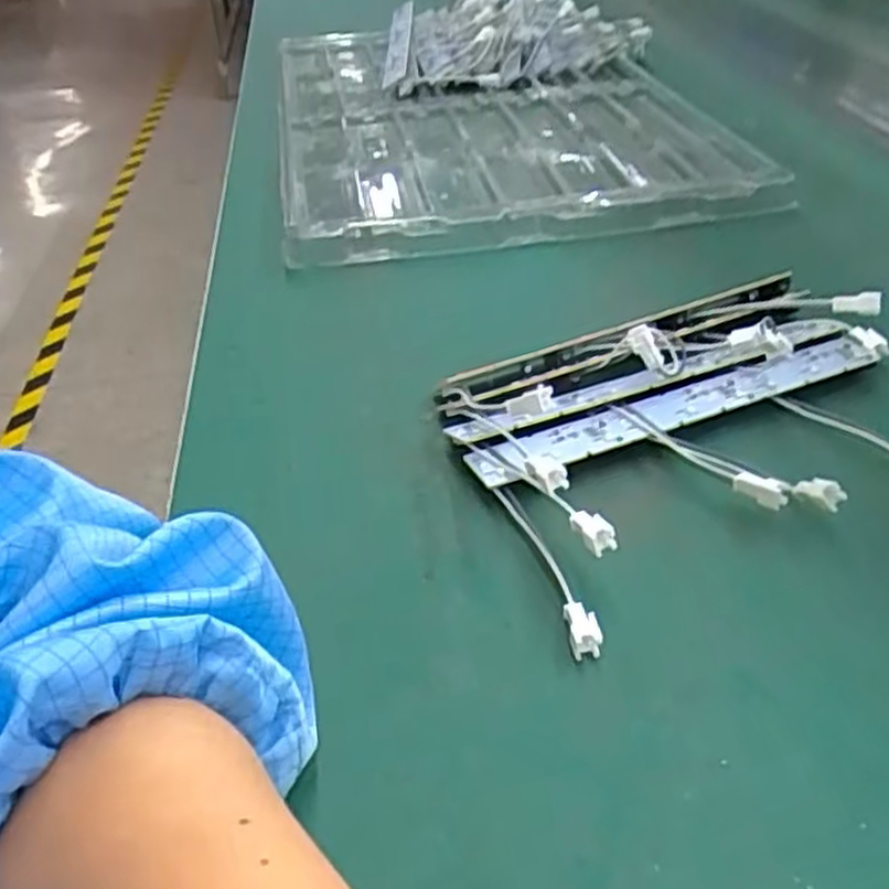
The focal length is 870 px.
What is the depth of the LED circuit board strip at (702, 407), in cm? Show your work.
Opposite edges: (473, 472), (885, 342)
Actual span ≈ 18.5 cm
Span in pixels = sqrt((885 - 473)^2 + (472 - 342)^2) = 432 px
Depth = focal length * actual span / span in pixels = 870 * 18.5 / 432 = 37.3 cm
